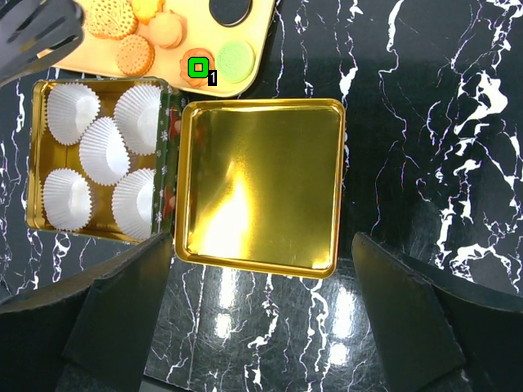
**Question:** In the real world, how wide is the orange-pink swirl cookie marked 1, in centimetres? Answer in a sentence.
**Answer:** It's about 4.0 centimetres across.

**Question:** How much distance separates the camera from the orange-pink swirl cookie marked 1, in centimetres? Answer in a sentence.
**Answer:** I'd say 34.0 centimetres.

